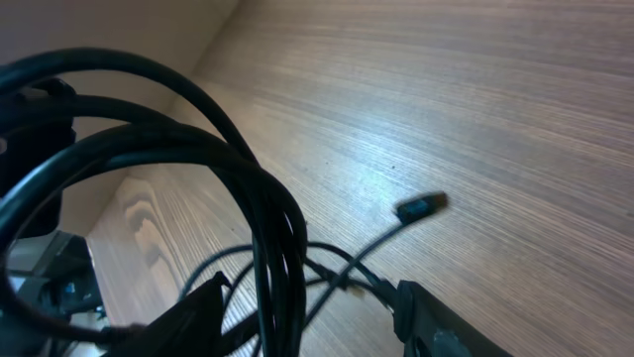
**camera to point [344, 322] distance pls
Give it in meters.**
That's 0.355 meters.

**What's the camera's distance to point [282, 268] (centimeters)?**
About 12.0 centimeters.

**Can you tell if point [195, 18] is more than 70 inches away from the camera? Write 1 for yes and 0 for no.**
0

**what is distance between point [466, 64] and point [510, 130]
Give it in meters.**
The distance is about 0.106 meters.

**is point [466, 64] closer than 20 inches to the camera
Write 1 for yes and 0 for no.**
1

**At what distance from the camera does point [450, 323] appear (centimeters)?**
I'd estimate 6.7 centimeters.

